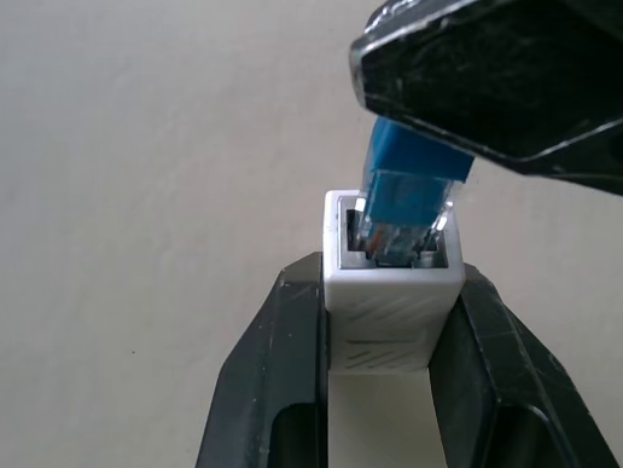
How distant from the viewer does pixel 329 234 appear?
0.255 ft

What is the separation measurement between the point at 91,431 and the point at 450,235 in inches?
3.13

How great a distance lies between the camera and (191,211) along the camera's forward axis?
112mm

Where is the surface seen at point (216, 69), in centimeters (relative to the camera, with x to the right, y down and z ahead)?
(-2.5, -4.3, 12.6)

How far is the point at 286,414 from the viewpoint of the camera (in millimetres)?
60

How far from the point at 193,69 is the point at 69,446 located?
0.302 feet

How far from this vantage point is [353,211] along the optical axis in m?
0.080

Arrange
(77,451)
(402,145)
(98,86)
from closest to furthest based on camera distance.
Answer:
1. (402,145)
2. (77,451)
3. (98,86)

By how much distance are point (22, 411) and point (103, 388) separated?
0.016m

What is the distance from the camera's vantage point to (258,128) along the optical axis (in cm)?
12.2

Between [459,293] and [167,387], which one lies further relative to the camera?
[167,387]

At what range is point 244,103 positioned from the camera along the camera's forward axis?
0.124 metres

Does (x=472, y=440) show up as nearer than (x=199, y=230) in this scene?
Yes

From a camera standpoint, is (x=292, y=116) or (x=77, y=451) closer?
(x=77, y=451)

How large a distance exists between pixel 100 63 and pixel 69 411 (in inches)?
3.31

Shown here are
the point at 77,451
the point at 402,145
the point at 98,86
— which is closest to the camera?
the point at 402,145

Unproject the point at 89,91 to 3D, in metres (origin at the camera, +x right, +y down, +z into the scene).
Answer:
(-0.055, -0.035, 0.121)

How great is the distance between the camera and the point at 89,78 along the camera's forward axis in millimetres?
122

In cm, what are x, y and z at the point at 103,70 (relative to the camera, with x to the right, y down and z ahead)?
(-5.3, -4.1, 12.3)

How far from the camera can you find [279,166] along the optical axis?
119mm

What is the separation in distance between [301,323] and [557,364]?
37 mm

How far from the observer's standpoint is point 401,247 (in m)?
0.071
